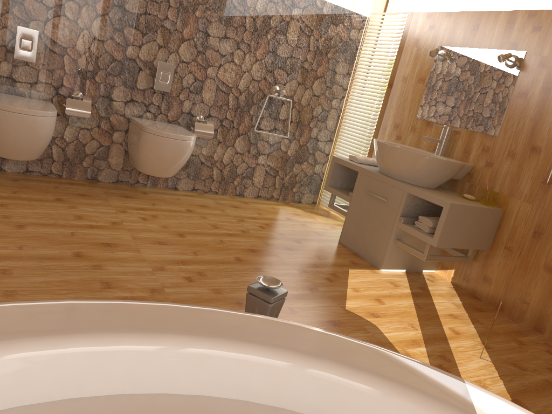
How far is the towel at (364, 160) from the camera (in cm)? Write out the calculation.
Endpoints: (348, 157), (377, 162)
Real span ≈ 21.6 cm
Span in the image = √((377 - 348)² + (162 - 157)²) = 29 px
Focal length ≈ 480 px
Distance from the camera = focal length · real span / span in the image = 480 · 21.6 / 29 = 357.5 cm
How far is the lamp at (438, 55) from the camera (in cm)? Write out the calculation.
Endpoints: (429, 54), (447, 54)
Real span ≈ 12.9 cm
Span in the image = 447 - 429 = 18 px
Distance from the camera = focal length · real span / span in the image = 480 · 12.9 / 18 = 344.0 cm
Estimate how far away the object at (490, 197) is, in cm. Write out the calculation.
Endpoints: (491, 190), (486, 205)
Real span ≈ 9.8 cm
Span in the image = √((491 - 486)² + (205 - 190)²) = 16 px
Distance from the camera = focal length · real span / span in the image = 480 · 9.8 / 16 = 294.0 cm
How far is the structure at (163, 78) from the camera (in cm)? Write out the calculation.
Endpoints: (167, 62), (161, 91)
Real span ≈ 20.8 cm
Span in the image = √((167 - 161)² + (91 - 62)²) = 30 px
Distance from the camera = focal length · real span / span in the image = 480 · 20.8 / 30 = 332.8 cm
